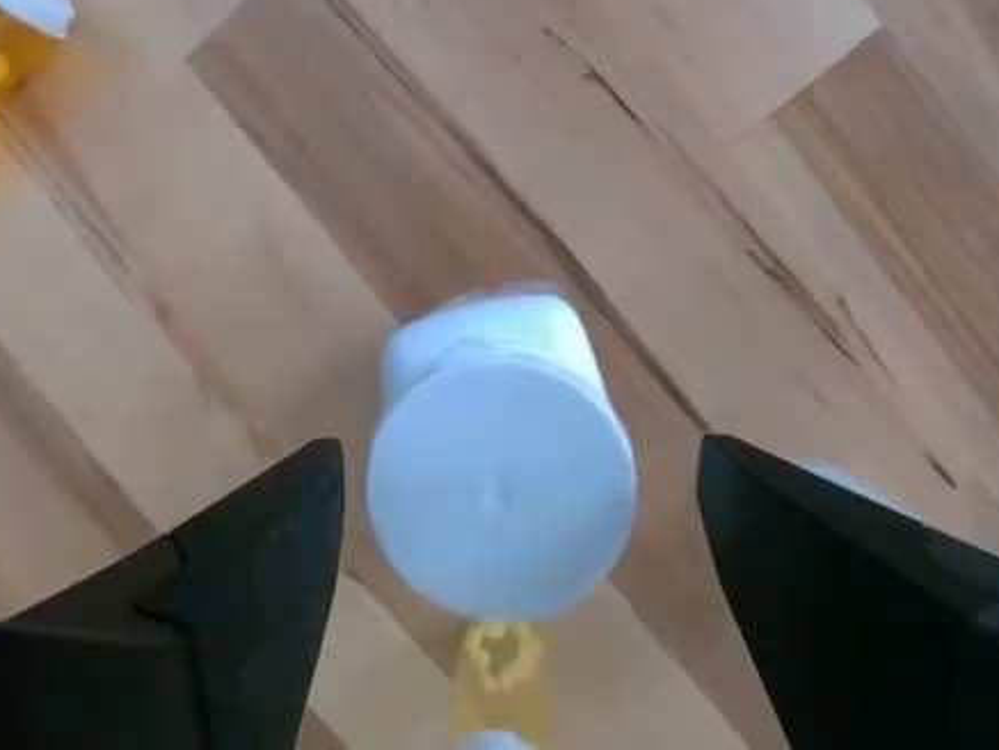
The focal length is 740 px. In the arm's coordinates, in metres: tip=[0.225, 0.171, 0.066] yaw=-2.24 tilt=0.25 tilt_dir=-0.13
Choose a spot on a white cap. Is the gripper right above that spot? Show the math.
White cap: at (501, 467)
Going straight down, the gripper lands at: (535, 466)
Error right in the image ≈ -0.005 m
Error up in the image ≈ 0.001 m
Image right, in the arm's axes = (cos(yaw), sin(yaw)) = (cos(-2.24), sin(-2.24)) = (-0.620, -0.784)
Image up, in the arm's axes = (-sin(yaw), cos(yaw)) = (0.784, -0.620)
Move = error right × image right + error up × image up = -0.005 × (-0.620, -0.784) + 0.001 × (0.784, -0.620) = (0.004, 0.003) m
Goal = tip + move = (0.225, 0.171) + (0.004, 0.003) = (0.229, 0.174) m
Distance to move = √(0.004² + 0.003²) = 0.005 m
Lined up (within 0.02 m)? 0.005 < 0.02, so yes
